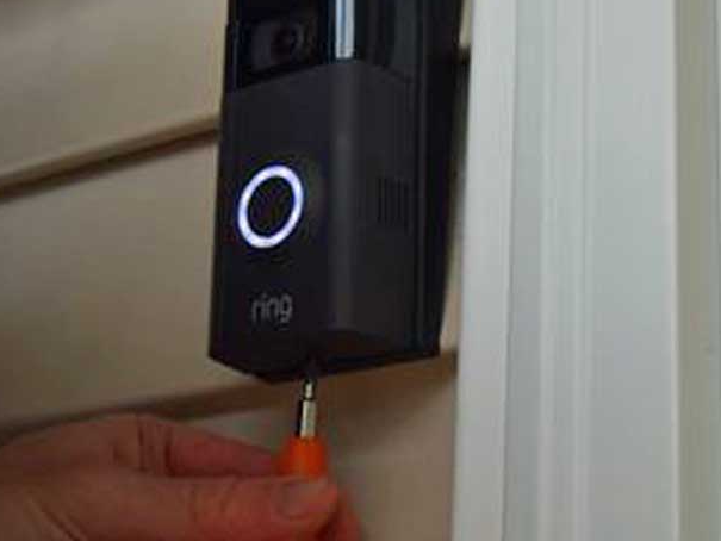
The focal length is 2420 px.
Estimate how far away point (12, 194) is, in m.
0.833
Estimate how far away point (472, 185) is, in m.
0.660
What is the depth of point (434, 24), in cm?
68.2
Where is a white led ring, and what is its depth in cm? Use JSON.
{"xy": [291, 215], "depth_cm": 65.5}
